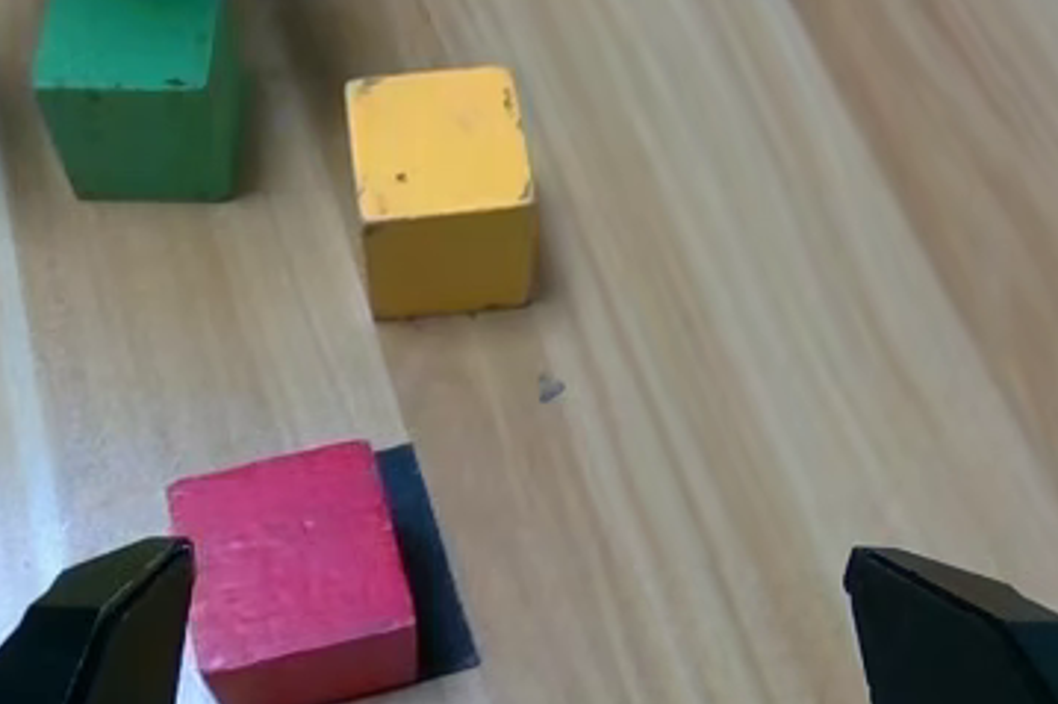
[request] From the camera's view, compared with the matte green cube seen at (134, 63), is the red block seen at (299, 602) right or left?
[reply] right
[request] Say whether the matte green cube seen at (134, 63) appears up or down from the red block seen at (299, 602) in the image.
[reply] up
[request] State whether the matte green cube seen at (134, 63) lies to the right or left of the yellow block seen at (434, 136) as seen in the image.
[reply] left
